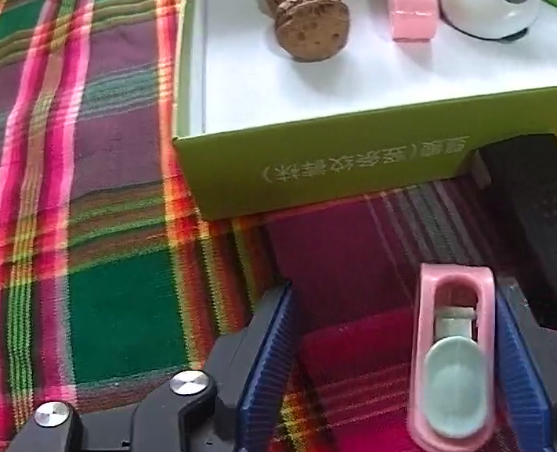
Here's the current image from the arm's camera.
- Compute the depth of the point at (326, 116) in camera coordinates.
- Approx. 11.9 cm.
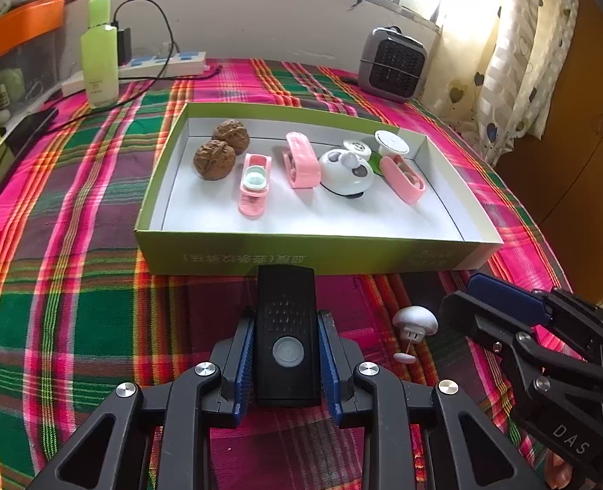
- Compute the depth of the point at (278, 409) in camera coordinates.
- Approx. 10.3 cm.
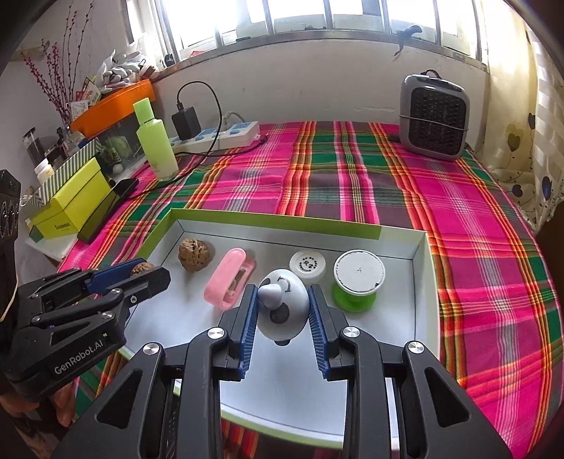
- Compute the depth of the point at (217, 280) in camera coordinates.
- Approx. 15.4 cm.
